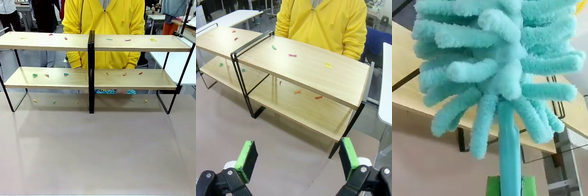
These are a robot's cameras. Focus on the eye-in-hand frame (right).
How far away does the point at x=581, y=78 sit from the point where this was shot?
about 2993mm
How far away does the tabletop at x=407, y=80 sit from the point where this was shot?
about 436mm
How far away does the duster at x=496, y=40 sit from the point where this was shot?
about 105mm
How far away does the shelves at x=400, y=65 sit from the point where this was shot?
about 552mm
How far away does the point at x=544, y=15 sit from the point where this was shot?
about 111mm
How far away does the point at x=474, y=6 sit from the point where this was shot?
about 101mm
